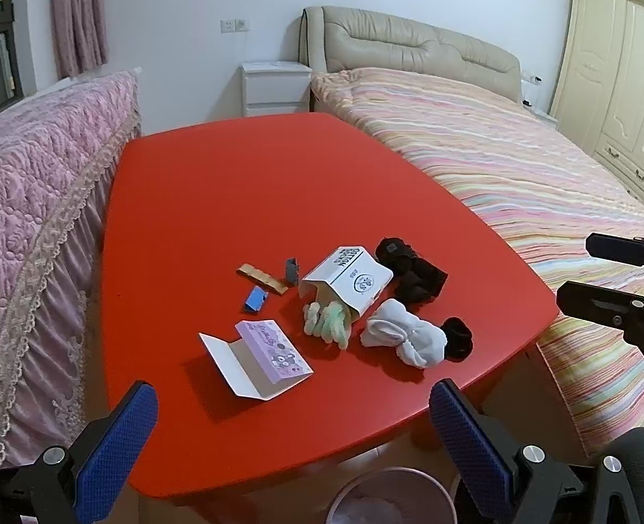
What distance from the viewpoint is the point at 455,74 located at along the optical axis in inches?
68.14

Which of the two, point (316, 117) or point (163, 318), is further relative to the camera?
point (316, 117)

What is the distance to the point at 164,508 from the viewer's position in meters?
0.464

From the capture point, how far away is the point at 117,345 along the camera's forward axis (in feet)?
0.820

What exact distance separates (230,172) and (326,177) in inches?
6.10

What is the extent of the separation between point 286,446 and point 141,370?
0.456 feet

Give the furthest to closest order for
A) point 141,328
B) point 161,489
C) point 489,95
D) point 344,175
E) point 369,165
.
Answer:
point 489,95 > point 369,165 > point 344,175 > point 141,328 > point 161,489

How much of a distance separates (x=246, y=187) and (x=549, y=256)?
57.4 centimetres

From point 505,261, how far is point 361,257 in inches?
9.39

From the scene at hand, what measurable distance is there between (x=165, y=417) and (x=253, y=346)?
0.092 m

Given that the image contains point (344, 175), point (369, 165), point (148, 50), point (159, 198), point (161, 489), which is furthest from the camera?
point (148, 50)

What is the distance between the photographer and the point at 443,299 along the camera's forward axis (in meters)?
0.336

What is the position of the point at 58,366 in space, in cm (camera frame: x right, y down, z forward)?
(-30.3, 11.3, 27.1)

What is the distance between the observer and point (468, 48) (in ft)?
5.661

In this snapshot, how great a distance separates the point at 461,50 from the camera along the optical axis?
1718mm

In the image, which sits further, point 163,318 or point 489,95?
point 489,95

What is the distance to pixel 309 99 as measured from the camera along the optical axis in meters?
1.631

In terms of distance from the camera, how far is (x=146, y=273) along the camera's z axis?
32.2 cm

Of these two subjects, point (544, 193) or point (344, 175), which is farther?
point (544, 193)

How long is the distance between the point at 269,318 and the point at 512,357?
25.6 centimetres

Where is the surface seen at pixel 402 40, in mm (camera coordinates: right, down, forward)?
(509, -1350, 1616)

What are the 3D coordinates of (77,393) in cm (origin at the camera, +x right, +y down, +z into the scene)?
(-29.5, 15.2, 29.0)

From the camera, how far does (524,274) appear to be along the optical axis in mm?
390
